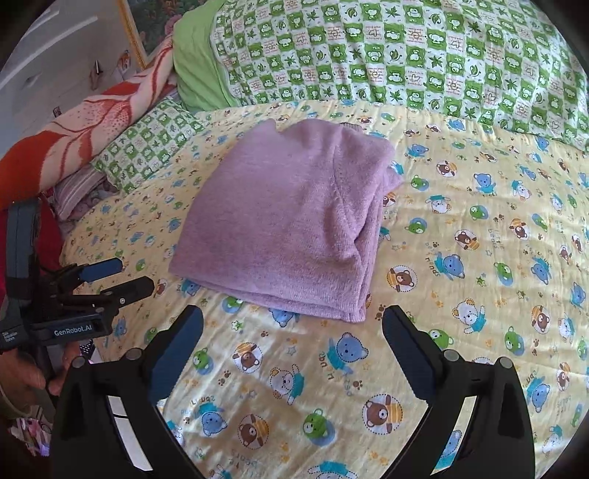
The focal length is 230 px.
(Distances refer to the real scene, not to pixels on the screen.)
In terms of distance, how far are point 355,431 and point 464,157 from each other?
1.170ft

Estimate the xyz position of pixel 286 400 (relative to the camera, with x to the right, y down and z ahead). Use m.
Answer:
(-0.004, 0.126, 0.149)

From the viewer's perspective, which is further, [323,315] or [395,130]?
[395,130]

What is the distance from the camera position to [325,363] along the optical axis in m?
0.16

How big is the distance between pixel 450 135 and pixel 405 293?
0.30 m

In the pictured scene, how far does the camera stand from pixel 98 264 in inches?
7.34

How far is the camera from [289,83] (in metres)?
0.46

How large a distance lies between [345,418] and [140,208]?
0.56 metres

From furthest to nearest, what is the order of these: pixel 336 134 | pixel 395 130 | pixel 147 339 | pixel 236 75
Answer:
pixel 236 75, pixel 395 130, pixel 336 134, pixel 147 339

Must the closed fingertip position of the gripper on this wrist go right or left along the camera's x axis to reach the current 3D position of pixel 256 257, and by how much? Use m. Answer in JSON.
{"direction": "left", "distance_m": 0.033}

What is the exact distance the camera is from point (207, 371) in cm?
18.5

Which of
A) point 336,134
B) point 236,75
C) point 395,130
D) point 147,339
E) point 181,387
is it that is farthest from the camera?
point 236,75

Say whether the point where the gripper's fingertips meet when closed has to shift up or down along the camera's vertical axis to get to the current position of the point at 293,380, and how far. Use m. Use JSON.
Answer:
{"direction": "down", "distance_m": 0.076}

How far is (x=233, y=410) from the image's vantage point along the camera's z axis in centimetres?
15.4

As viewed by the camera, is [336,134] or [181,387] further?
[336,134]

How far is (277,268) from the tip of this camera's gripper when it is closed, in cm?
6.0

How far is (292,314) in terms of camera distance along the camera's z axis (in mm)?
214

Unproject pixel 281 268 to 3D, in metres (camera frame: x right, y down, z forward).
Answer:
(-0.008, 0.021, 0.184)

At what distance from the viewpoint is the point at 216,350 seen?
200mm

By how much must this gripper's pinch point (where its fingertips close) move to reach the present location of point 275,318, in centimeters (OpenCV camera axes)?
(-1.7, 3.8, 8.6)

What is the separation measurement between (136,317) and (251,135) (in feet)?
1.03

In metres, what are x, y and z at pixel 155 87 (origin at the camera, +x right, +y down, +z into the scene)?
(-0.433, -0.492, 0.496)

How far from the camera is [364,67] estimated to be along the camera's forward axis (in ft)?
1.10

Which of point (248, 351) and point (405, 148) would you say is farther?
point (405, 148)

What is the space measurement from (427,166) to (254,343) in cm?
31.7

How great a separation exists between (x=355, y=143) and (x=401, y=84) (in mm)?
239

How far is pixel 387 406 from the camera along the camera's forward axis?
0.12 m
